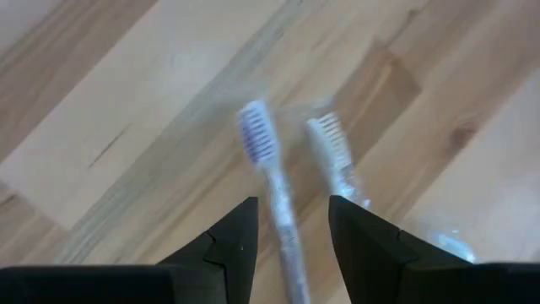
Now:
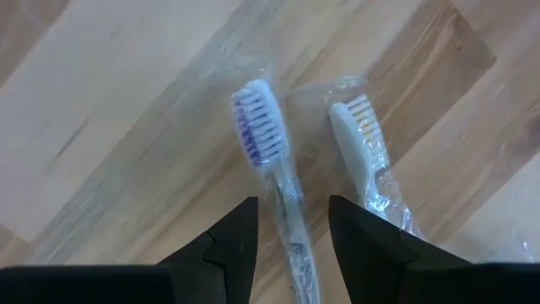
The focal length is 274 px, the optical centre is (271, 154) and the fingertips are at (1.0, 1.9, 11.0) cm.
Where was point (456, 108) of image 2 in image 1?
[397, 122]
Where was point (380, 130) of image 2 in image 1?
[344, 138]
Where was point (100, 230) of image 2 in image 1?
[127, 218]
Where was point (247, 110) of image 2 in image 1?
[248, 122]
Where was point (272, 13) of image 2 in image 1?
[264, 54]
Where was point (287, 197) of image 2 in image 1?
[278, 187]
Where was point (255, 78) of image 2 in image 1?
[253, 99]
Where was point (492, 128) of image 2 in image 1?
[424, 137]
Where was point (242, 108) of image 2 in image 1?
[244, 121]
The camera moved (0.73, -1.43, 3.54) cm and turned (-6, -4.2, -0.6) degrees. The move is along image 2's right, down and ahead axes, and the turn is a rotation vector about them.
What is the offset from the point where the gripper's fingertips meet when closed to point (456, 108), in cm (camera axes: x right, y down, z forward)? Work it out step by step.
Match in image 1: (397, 122)
Lens distortion: small
Without the rotation = (397, 122) rotated by (6, 4.2, 0.6) degrees = (425, 92)
Parallax in x = 425 - 456 = -31 px
Pixels from centre = 425 - 271 = 154 px
Depth = (focal length · move right - pixels from centre · move ahead) / parallax = (274 · 0.73 - 154 · 3.54) / (-31) = (200.02 - 545.16) / (-31) = -345.14 / (-31) = 11.1 cm
Right of the camera = (x - centre x) · depth / focal length = (456 - 271) · 11.1 / 274 = 7.5 cm
Down from the camera = (y - centre y) · depth / focal length = (108 - 154) · 11.1 / 274 = -1.9 cm
From the fingertips = (right, down, depth) - fingertips = (7.5, -1.9, 11.1) - (1.0, 1.9, 11.0) = (6.5, -3.8, 0.1) cm
If I closed now, would that point be between the fingertips? no
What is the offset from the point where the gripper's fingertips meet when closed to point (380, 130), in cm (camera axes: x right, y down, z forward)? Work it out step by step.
Match in image 1: (344, 138)
Lens distortion: small
Without the rotation = (344, 138) rotated by (6, 4.2, 0.6) degrees = (367, 109)
Parallax in y = 109 - 130 = -21 px
Pixels from centre = 109 - 154 = -45 px
Depth = (focal length · move down - pixels from centre · move ahead) / parallax = (274 · (-1.43) - (-45) · 3.54) / (-21) = (-391.82 - (-159.3)) / (-21) = -232.52 / (-21) = 11.1 cm
Right of the camera = (x - centre x) · depth / focal length = (380 - 271) · 11.1 / 274 = 4.4 cm
Down from the camera = (y - centre y) · depth / focal length = (130 - 154) · 11.1 / 274 = -1.0 cm
From the fingertips = (right, down, depth) - fingertips = (4.4, -1.0, 11.1) - (1.0, 1.9, 11.0) = (3.4, -2.9, 0.1) cm
If I closed now, would that point be between the fingertips? no
